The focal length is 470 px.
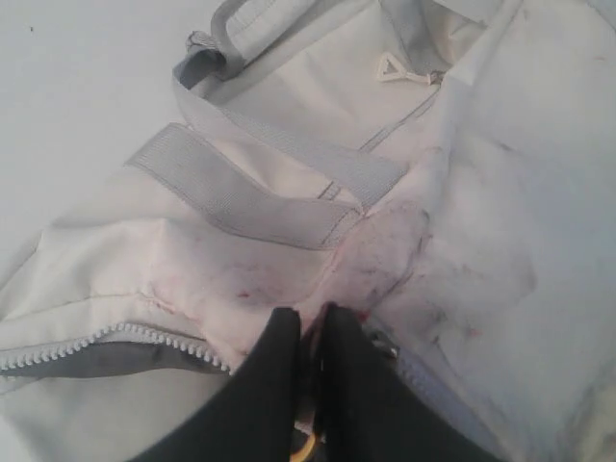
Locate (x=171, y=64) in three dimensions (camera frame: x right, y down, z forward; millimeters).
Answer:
(-90, -98, 319)

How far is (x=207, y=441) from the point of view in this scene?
6.3 centimetres

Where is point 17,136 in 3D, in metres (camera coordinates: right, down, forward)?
(-0.162, -0.041, 0.269)

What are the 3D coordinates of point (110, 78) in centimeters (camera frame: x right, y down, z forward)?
(-12.4, -8.3, 30.2)

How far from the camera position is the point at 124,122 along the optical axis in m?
0.29

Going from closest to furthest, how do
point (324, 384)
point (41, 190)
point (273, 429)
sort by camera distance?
point (273, 429) → point (324, 384) → point (41, 190)

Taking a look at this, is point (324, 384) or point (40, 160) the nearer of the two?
point (324, 384)

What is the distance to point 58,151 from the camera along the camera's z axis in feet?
0.90

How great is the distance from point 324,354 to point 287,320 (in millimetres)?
13

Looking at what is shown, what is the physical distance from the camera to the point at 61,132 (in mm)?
279

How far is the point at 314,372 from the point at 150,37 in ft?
0.95

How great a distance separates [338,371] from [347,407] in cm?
1.2

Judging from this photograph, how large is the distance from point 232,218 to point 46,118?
0.13m

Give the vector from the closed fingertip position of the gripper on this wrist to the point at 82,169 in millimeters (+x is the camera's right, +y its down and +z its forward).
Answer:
(-131, -55, 155)

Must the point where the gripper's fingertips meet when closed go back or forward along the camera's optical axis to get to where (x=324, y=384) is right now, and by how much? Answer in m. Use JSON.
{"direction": "back", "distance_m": 0.027}

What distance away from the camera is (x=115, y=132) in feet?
0.95

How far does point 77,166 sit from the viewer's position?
275 mm

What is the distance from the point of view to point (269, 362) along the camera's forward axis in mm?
87

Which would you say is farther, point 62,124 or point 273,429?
point 62,124

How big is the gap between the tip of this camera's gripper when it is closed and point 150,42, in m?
0.27

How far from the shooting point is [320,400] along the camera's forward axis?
0.317 ft

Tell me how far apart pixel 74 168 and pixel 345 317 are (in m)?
0.22

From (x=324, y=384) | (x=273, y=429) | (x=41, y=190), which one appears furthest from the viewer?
(x=41, y=190)

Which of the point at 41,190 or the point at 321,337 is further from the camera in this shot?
the point at 41,190

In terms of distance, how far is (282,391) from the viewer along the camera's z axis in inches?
3.10

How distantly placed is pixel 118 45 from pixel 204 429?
30.3 centimetres
